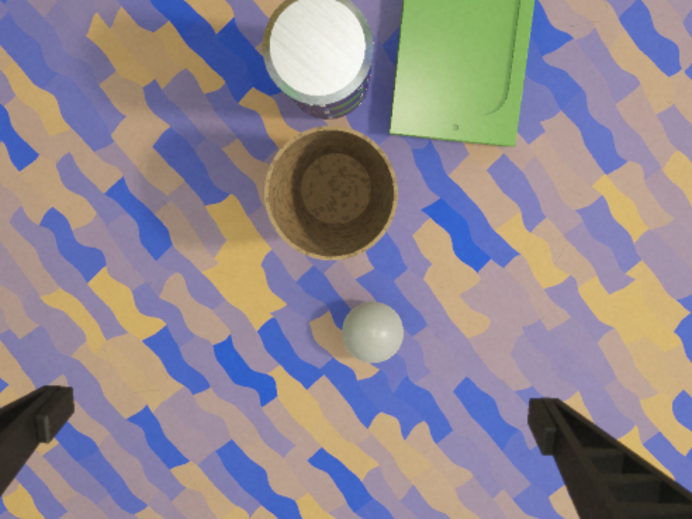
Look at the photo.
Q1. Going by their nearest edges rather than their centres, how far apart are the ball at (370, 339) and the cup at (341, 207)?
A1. ~4.6 cm

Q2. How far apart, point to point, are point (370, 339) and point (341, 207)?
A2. ~9.0 cm

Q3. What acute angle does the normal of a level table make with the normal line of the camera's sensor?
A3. ~7°

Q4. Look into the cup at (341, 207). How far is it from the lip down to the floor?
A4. ~9.3 cm

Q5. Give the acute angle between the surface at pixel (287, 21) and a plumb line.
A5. ~89°

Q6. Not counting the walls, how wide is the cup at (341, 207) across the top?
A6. ~6.7 cm

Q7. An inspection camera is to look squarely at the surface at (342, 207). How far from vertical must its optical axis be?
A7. ~0°

